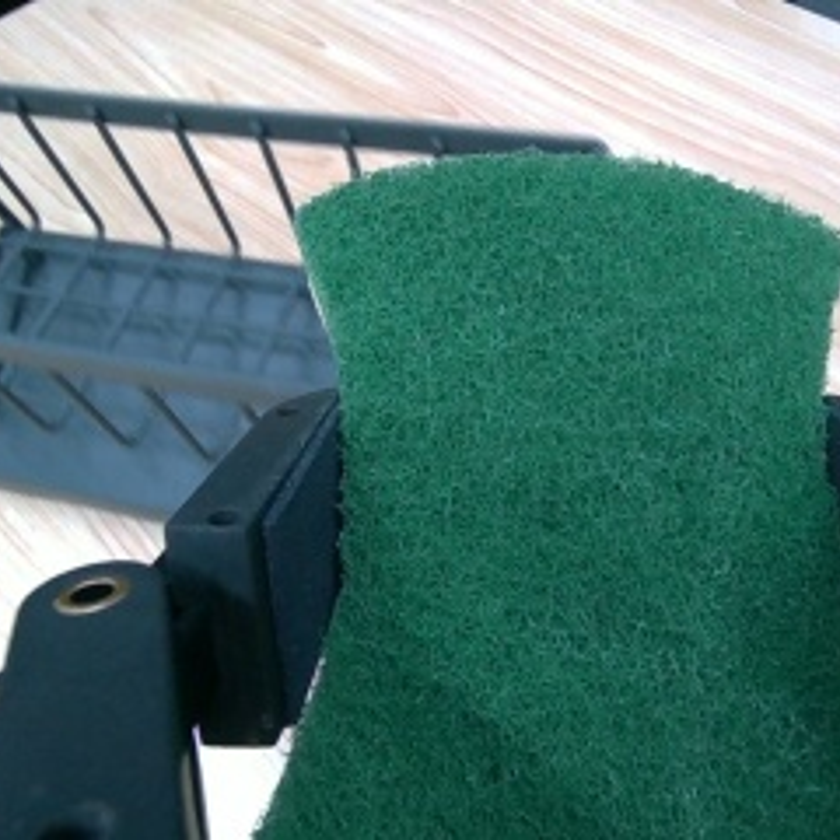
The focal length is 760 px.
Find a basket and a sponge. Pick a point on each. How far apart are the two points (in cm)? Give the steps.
Basket: pixel (50, 316), depth ≈ 26.3 cm
Sponge: pixel (596, 673), depth ≈ 7.7 cm
Offset in the image plane ≈ 18.2 cm
Depth offset = 26.3 - 7.7 = 18.6 cm
Straight-line distance = sqrt(offset in the image plane^2 + depth offset^2) = sqrt(18.2^2 + 18.6^2) = 26.0 cm
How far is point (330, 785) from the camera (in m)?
0.076
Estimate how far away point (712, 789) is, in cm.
7.4
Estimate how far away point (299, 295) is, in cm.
26.1
